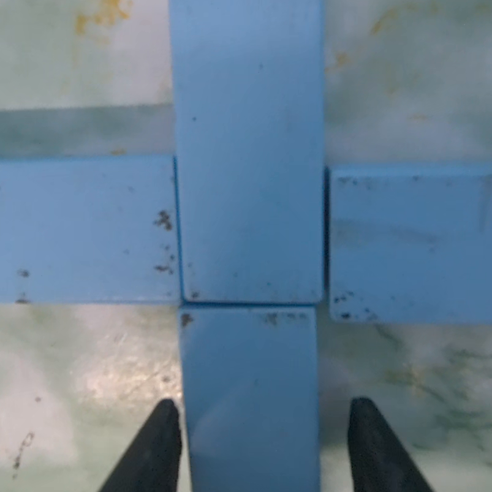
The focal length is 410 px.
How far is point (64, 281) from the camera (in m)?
0.088
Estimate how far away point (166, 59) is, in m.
0.094
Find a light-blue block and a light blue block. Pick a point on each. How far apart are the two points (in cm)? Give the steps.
Light-blue block: pixel (52, 231), depth ≈ 8.7 cm
Light blue block: pixel (249, 348), depth ≈ 8.4 cm
Offset in the image plane ≈ 4.7 cm
Depth offset = 8.7 − 8.4 = 0.3 cm
Total distance = √(offset in the image plane² + depth offset²) = √(4.7² + 0.3²) = 4.7 cm
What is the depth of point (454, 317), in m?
0.081
